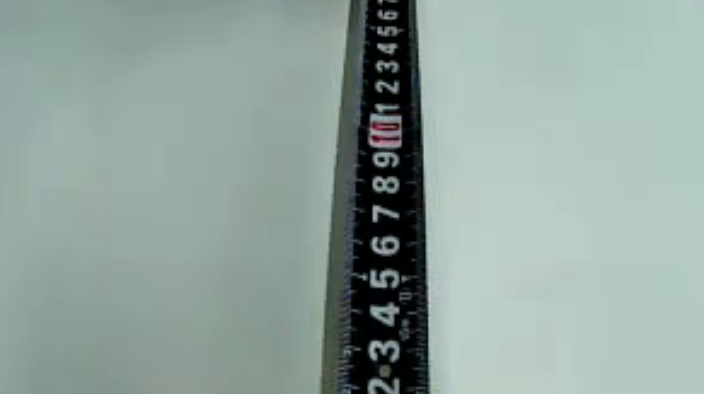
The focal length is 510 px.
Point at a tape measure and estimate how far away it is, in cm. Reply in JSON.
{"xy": [385, 303], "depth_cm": 13.2}
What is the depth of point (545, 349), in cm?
14.2
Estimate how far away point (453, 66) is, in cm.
19.4
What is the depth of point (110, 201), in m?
0.156
